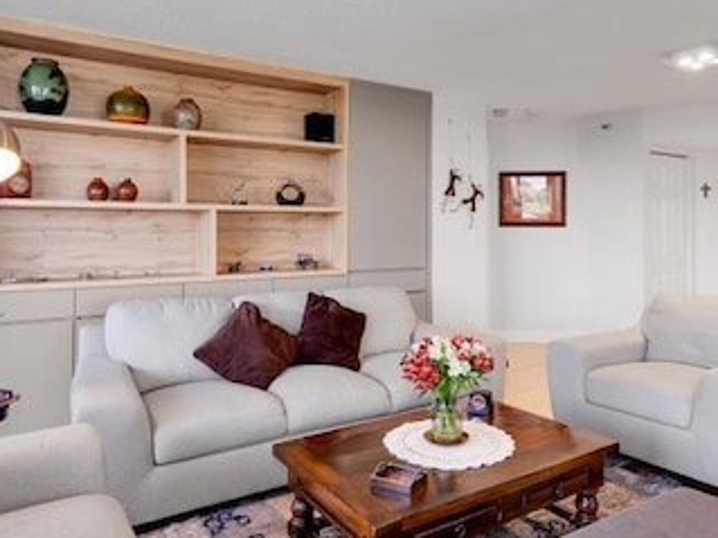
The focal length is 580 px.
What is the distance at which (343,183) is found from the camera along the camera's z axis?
4.13 metres

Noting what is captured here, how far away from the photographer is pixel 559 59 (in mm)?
3506

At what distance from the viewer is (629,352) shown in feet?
10.5

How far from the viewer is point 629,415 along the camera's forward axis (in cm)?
285

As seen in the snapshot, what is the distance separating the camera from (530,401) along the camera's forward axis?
401 cm

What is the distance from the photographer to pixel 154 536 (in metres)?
2.47

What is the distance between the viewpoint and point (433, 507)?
5.81ft

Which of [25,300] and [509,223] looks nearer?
[25,300]

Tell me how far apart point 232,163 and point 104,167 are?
0.79 m

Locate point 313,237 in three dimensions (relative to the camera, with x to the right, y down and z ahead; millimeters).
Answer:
(-309, -253, 4330)

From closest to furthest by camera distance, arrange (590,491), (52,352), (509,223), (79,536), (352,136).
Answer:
(79,536) < (590,491) < (52,352) < (352,136) < (509,223)

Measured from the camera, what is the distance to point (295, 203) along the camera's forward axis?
4023 mm

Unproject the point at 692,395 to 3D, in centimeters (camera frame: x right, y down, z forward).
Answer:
(157, 58, 261)

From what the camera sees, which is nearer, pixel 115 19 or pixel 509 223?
pixel 115 19

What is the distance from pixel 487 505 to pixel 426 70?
286cm

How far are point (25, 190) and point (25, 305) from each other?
64 centimetres

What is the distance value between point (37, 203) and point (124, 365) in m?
1.05

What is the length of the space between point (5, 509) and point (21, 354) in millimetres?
1694

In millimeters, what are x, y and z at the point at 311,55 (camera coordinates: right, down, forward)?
(-277, -1344, 3532)

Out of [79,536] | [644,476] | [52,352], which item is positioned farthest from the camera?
[52,352]

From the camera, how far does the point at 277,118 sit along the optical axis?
4174 millimetres

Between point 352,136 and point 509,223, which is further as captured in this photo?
point 509,223

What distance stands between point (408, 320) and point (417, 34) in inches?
69.7
